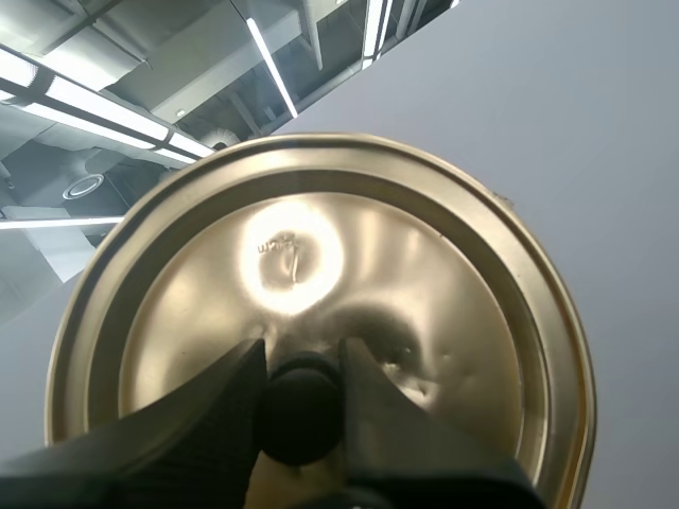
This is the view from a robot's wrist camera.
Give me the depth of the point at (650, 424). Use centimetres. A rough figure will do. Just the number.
39

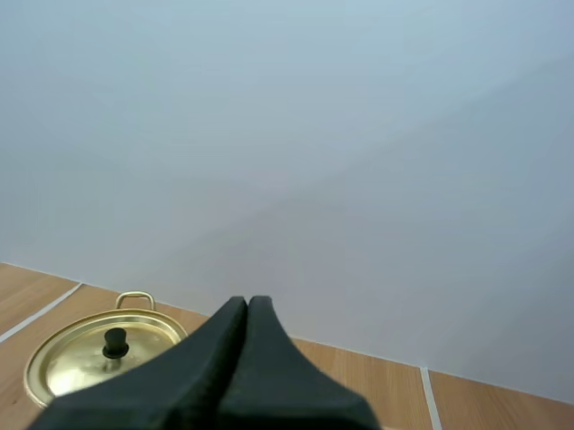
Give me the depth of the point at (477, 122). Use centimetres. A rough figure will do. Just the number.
44

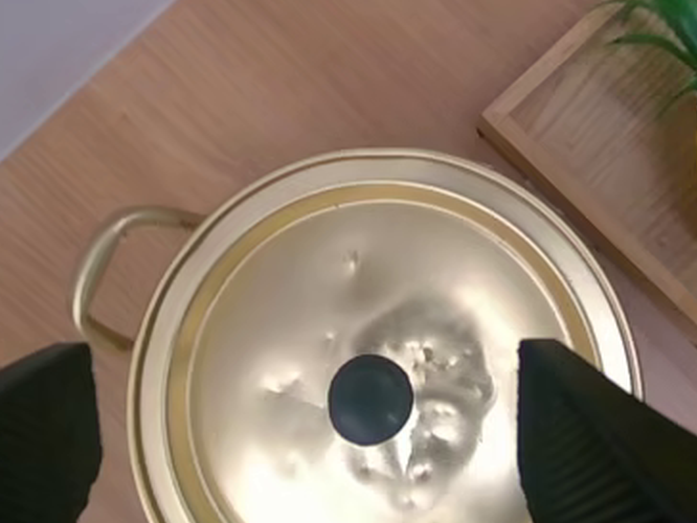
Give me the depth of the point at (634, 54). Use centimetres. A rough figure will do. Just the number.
31

